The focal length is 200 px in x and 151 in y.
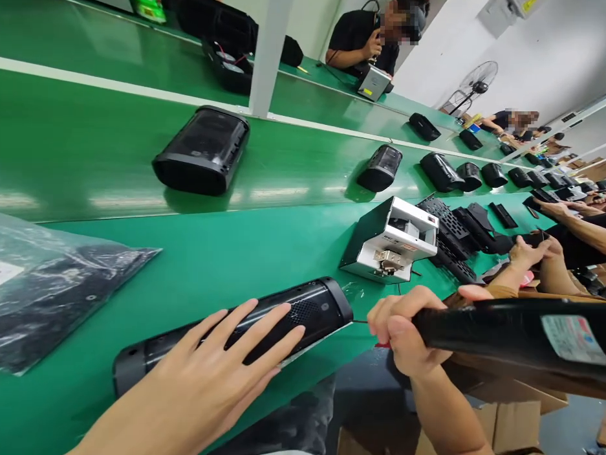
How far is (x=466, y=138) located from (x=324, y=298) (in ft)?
6.614

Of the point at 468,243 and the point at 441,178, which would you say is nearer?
the point at 468,243

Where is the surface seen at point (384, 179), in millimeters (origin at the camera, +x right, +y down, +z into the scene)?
(233, -185, 551)

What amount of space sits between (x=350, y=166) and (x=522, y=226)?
1.142 meters

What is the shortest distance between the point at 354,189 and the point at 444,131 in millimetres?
1875

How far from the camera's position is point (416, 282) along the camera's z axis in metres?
0.465

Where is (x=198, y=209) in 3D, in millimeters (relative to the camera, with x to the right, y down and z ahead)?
(-188, -45, 453)

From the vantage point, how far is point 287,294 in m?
0.294

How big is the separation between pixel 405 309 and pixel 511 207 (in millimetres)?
1419

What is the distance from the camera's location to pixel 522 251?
489 mm

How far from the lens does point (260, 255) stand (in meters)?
0.391

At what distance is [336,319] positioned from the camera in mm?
279

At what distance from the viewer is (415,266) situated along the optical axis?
484 mm

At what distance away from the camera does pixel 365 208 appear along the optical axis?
21.65 inches

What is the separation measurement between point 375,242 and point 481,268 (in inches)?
22.60

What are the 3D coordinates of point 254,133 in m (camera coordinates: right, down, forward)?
(-0.123, -0.337, 0.598)

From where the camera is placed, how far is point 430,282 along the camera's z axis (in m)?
0.470

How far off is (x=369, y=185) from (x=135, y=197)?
0.500 metres

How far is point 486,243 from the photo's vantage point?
0.534 metres
